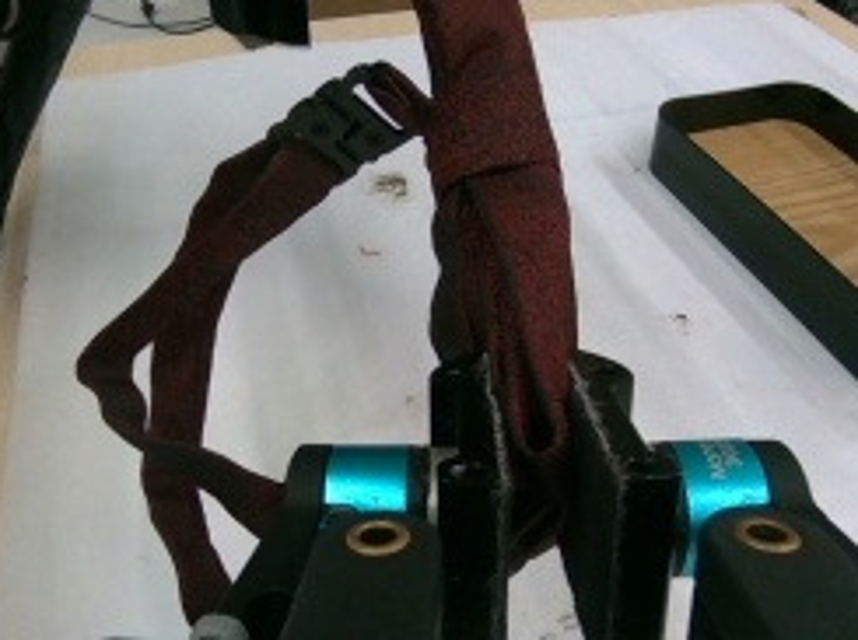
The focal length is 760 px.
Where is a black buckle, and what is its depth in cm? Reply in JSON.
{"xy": [334, 120], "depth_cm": 11.3}
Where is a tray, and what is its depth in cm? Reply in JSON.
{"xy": [793, 173], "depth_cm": 37.4}
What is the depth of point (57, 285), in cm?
32.2
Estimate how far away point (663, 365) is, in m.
0.29
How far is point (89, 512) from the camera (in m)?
0.24
